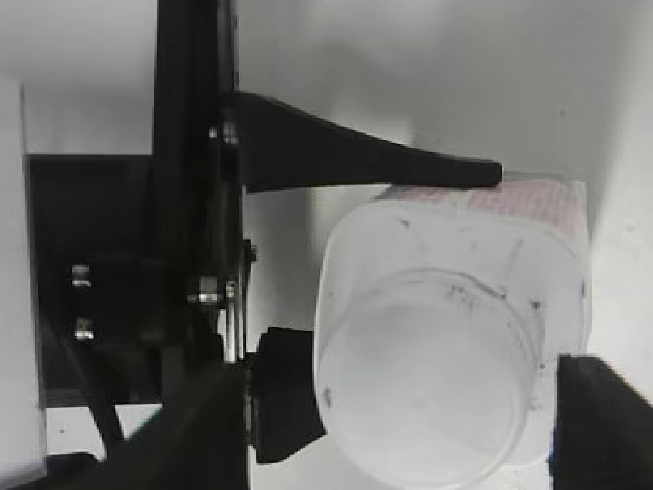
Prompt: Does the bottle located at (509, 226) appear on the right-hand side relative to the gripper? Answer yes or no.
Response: yes

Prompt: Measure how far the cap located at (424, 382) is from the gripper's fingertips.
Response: 0.8 inches

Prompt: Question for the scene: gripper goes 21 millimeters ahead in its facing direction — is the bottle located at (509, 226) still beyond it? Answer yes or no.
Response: yes

